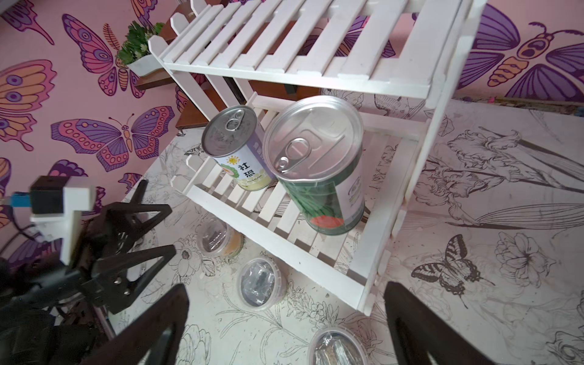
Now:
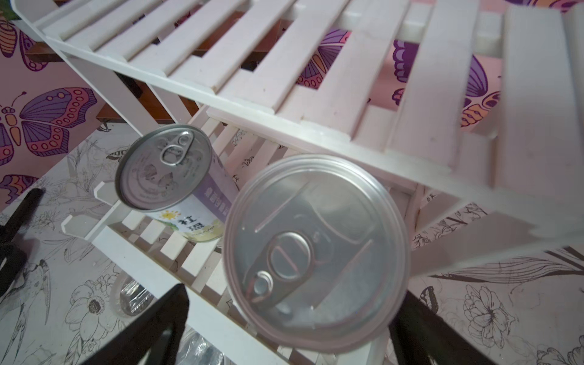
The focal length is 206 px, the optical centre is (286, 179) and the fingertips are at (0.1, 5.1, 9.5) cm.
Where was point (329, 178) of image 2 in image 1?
[318, 109]
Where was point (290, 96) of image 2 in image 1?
[293, 62]
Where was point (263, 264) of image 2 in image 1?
[284, 154]
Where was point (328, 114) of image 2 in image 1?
[311, 65]
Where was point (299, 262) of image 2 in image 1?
[303, 151]
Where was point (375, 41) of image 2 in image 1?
[343, 20]
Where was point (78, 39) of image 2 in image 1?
[181, 59]
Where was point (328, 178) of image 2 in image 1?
[318, 110]
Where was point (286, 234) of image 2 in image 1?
[296, 139]
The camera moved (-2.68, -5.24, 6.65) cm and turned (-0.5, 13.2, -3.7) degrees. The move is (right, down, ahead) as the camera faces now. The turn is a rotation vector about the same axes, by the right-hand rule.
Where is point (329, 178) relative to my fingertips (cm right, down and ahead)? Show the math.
Match in image 1: (318, 109)
Lens distortion: small, but non-square pixels can throw off triangulation
Estimated depth ~ 9.6 cm
Right of the camera = (x - centre x) * depth / focal length = (329 - 286) * 9.6 / 206 = 2.0 cm
Down from the camera = (y - centre y) * depth / focal length = (178 - 179) * 9.6 / 206 = 0.0 cm
From the fingertips = (right, down, depth) - fingertips = (2.0, 0.0, 9.6) - (0.1, 5.1, 9.5) = (1.9, -5.1, 0.1) cm
Between the fingers? no
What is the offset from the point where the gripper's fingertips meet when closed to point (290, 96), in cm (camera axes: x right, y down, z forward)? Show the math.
Match in image 1: (293, 62)
Lens distortion: small, but non-square pixels can throw off triangulation
Estimated depth ~ 8.7 cm
Right of the camera ~ 0.1 cm
Down from the camera ~ -3.3 cm
From the fingertips = (right, down, depth) - fingertips = (0.1, -3.3, 8.7) - (0.1, 5.1, 9.5) = (0.0, -8.4, -0.8) cm
Between the fingers? no
